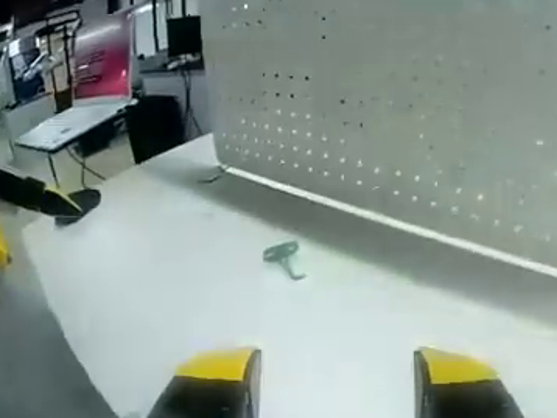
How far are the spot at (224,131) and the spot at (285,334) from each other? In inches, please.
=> Estimated: 14.8 inches.
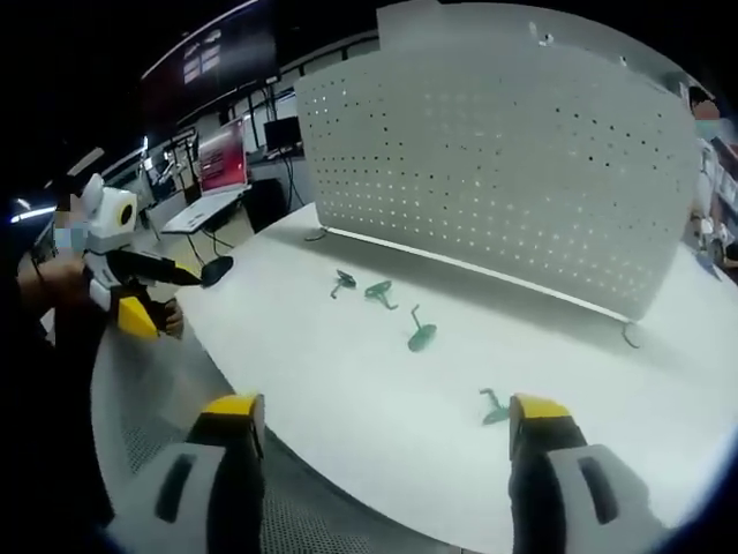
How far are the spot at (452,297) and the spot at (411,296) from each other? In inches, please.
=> Estimated: 2.5 inches.
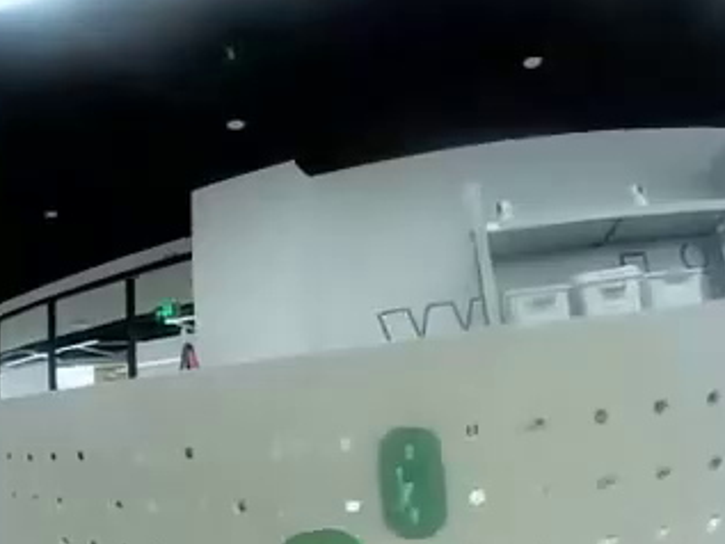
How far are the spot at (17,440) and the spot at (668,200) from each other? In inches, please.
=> Estimated: 124.6 inches.
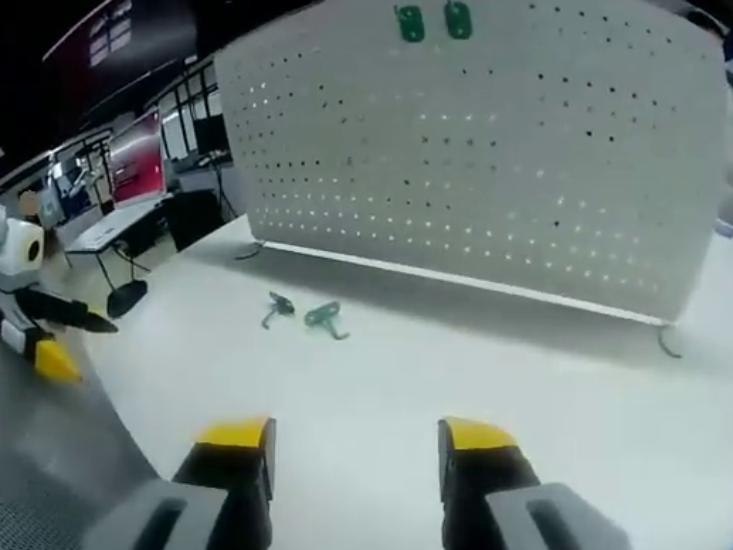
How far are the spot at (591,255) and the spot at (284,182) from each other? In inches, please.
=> Estimated: 17.0 inches.
